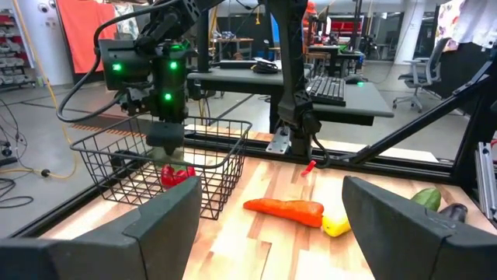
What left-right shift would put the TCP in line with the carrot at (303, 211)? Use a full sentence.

Lining my fingers up with the carrot at (303, 211) takes a sideways move of 7.8cm right.

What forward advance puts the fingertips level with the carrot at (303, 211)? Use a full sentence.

Only counting the approach direction, the carrot at (303, 211) is forward of the fingertip plane by 26.3cm.

